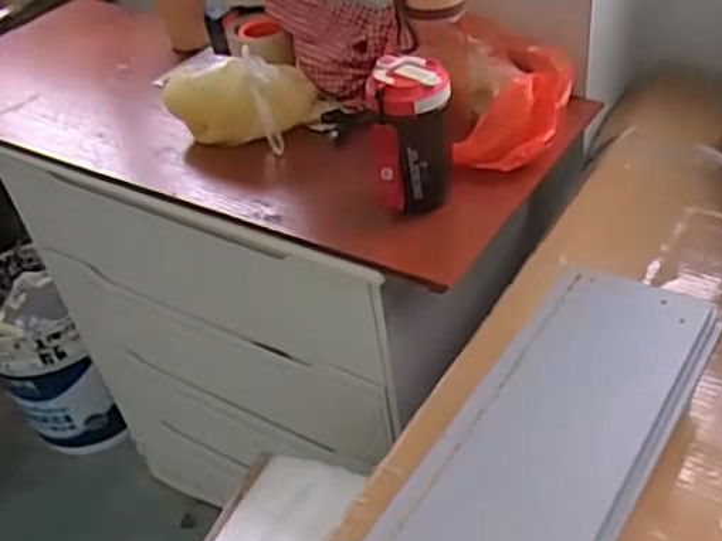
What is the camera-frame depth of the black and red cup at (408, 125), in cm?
86.2
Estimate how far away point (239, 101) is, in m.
0.97
